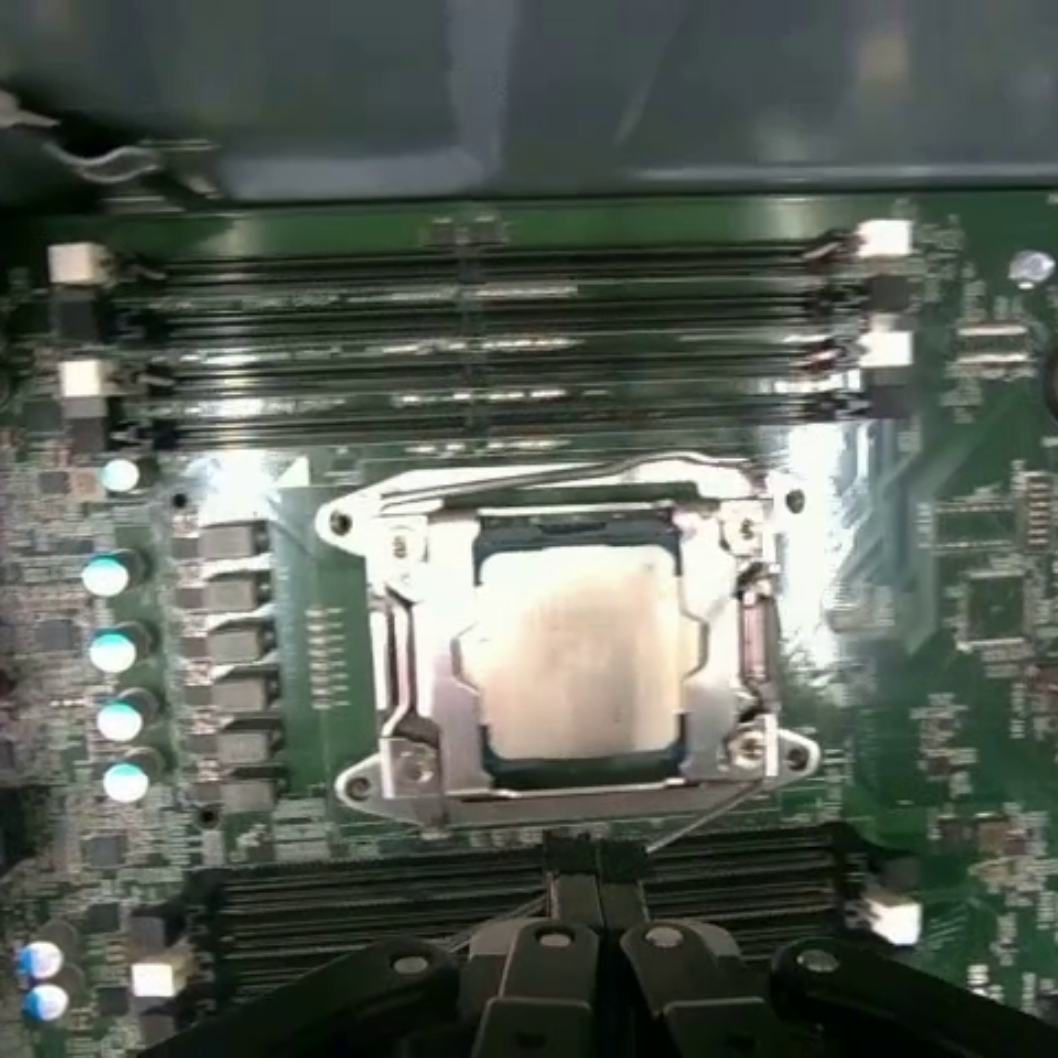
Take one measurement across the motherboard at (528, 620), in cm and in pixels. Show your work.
Actual size: about 14.6 cm
Opposite edges: (527, 202), (529, 901)
Size in pixels = sqrt((529 - 527)^2 + (901 - 202)^2) = 699 px
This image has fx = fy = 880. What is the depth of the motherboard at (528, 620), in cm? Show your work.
Distance = focal length * actual size / size in pixels = 880 * 14.6 / 699 = 18.4 cm
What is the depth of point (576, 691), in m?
0.179
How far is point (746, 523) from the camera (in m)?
0.180
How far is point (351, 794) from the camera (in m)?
0.185
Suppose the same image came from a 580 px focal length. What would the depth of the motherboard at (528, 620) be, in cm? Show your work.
Distance = focal length * actual size / size in pixels = 580 * 14.6 / 699 = 12.1 cm
